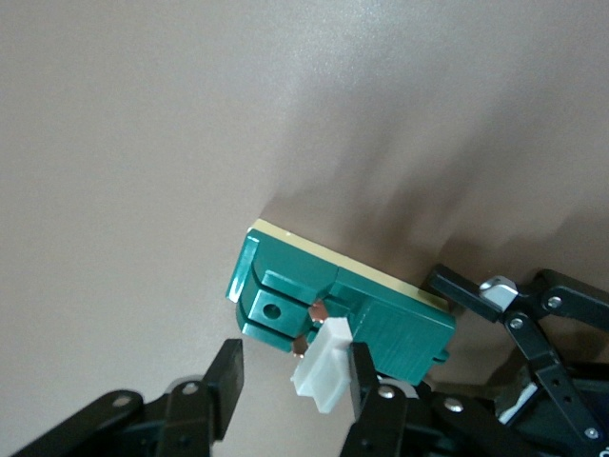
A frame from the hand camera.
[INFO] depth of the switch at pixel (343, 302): 7.3 in
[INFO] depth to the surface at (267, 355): 9.5 in
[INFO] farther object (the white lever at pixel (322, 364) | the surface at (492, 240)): The surface at (492, 240)
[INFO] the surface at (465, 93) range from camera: 6.8 in
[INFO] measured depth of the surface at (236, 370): 5.7 in
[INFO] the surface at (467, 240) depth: 7.7 in
